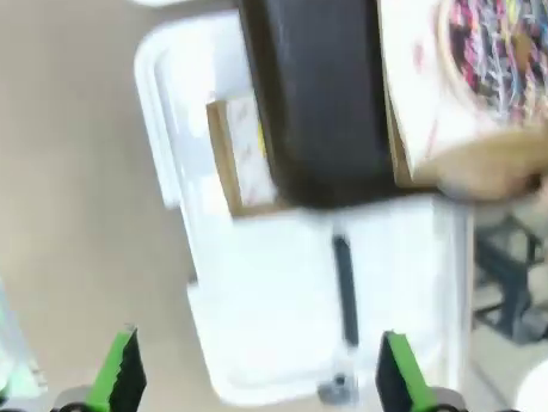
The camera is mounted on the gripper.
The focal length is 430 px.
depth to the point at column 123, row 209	18.1 in.
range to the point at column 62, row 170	17.3 in.
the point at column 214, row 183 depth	17.9 in.
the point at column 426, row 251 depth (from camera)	19.8 in.
